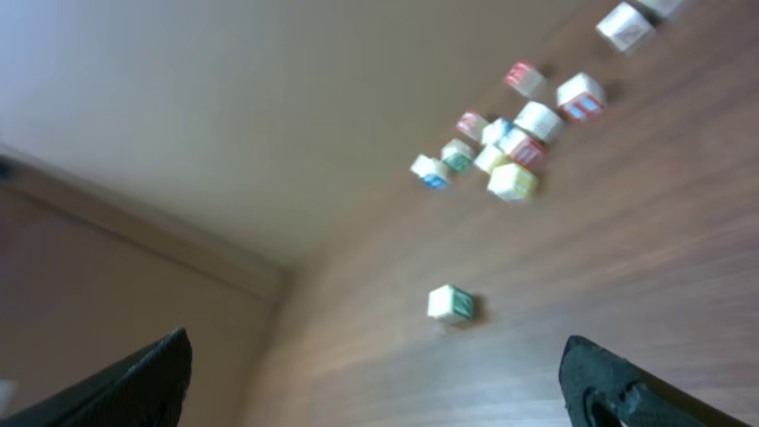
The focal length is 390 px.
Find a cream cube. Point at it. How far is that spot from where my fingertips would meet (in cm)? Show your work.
Where the fingertips would meet: at (374, 353), depth ≈ 9.5 cm
Cream cube: at (512, 185), depth ≈ 40.7 cm
Forward = object depth - fingertip depth = 40.7 - 9.5 = 31.2 cm
Right of the fingertips ≈ 14.6 cm
Down from the fingertips ≈ -6.3 cm
Total distance = √(forward² + right² + down²) = √(31.2² + 14.6² + (-6.3)²) = 35.0 cm
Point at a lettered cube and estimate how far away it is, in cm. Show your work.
Location: (525, 78)
Opposite edges: (512, 68), (538, 89)
Apparent size = √((538 - 512)² + (89 - 68)²) = 33 px
Actual size ≈ 4.4 cm
Distance = focal length · actual size / apparent size = 390 · 4.4 / 33 = 52.0 cm
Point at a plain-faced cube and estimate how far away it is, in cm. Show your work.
Location: (452, 303)
Opposite edges: (428, 304), (473, 304)
Apparent size = 473 - 428 = 45 px
Actual size ≈ 4.7 cm
Distance = focal length · actual size / apparent size = 390 · 4.7 / 45 = 40.7 cm
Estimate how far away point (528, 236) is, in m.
0.387
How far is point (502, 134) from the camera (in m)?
0.466
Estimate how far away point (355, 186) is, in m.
0.835
